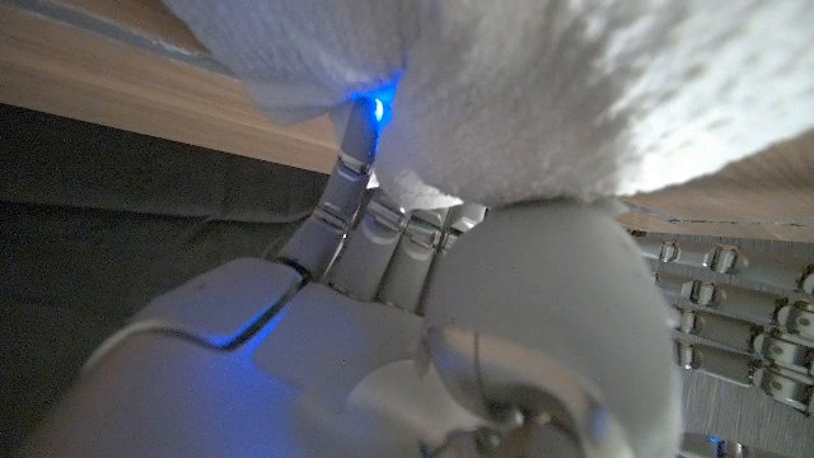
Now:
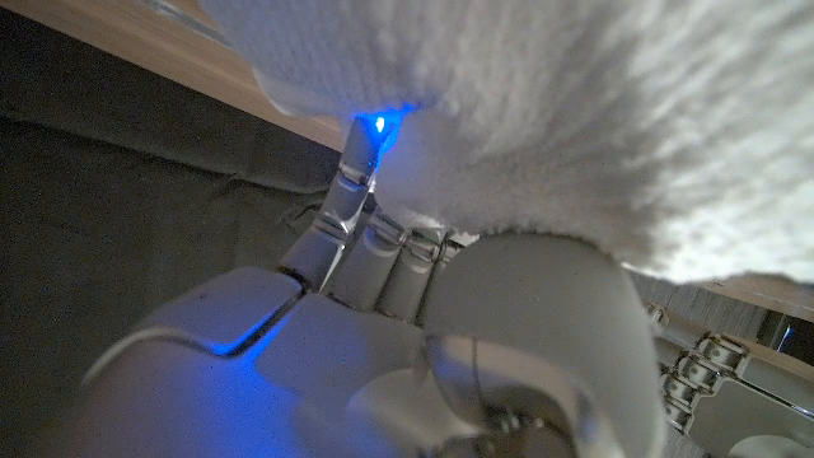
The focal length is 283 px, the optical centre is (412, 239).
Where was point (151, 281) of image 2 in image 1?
[128, 266]
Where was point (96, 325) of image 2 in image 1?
[80, 320]
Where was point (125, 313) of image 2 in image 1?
[108, 304]
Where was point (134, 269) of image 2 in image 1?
[105, 254]
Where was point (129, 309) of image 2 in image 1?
[111, 299]
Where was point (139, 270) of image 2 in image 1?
[111, 255]
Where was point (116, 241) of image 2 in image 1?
[77, 226]
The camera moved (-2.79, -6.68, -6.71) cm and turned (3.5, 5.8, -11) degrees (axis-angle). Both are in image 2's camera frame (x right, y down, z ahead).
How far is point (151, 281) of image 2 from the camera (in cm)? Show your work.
Same point in image 1: (128, 266)
Lens distortion: small
Without the rotation = (128, 266) rotated by (-3.5, -5.8, 11) degrees = (62, 223)
Disparity in x = 62 - 151 = -89 px
Pixels from centre = 62 - 412 = -350 px
Depth = (focal length · move right - pixels from centre · move ahead) / disparity = (283 · (-2.79) - (-350) · (-6.71)) / (-89) = (-789.57 - 2348.5) / (-89) = -3138.07 / (-89) = 35.3 cm
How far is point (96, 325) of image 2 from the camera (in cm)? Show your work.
Same point in image 1: (80, 320)
Lens distortion: small
Without the rotation = (80, 320) rotated by (-3.5, -5.8, 11) degrees = (-17, 273)
Disparity in x = -17 - 96 = -113 px
Pixels from centre = -17 - 412 = -429 px
Depth = (focal length · move right - pixels from centre · move ahead) / disparity = (283 · (-2.79) - (-429) · (-6.71)) / (-113) = (-789.57 - 2878.59) / (-113) = -3668.16 / (-113) = 32.5 cm
